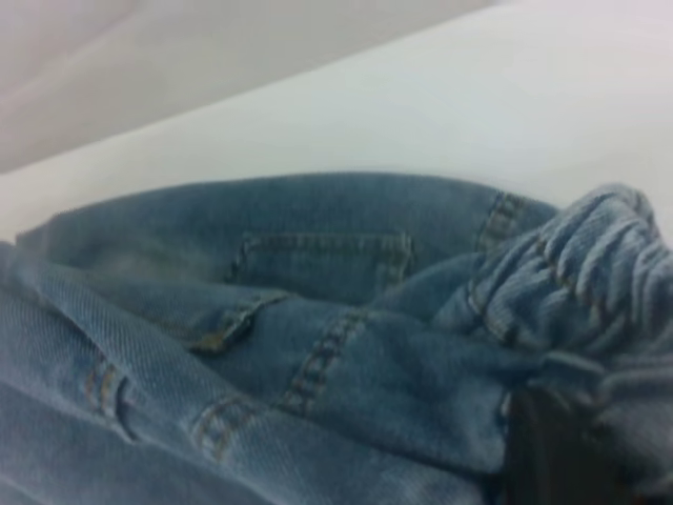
Input: what's the real distance the surface at (665, 119) to the surface at (538, 20)
A) 0.124 metres
B) 0.045 metres
C) 0.063 metres
D) 0.088 metres
Output: D
Input: Does the surface at (538, 20) fall at a range of less than 0.5 metres from the camera?
A) No
B) Yes
Output: B
Input: depth from camera for the surface at (474, 83)
A) 0.769 metres
B) 0.501 metres
C) 0.326 metres
Output: C
Input: Between the surface at (617, 453) and the surface at (362, 57), what's closest to the camera?
A) the surface at (617, 453)
B) the surface at (362, 57)
Output: A
Input: If you measured straight from the surface at (573, 80) to the surface at (362, 57) with a ruler, what would you get?
A) 0.140 metres
B) 0.077 metres
Output: A
Input: How far does the surface at (437, 108) sit from the surface at (617, 453)?
A) 0.058 metres
B) 0.150 metres
C) 0.243 metres
D) 0.093 metres
Output: C
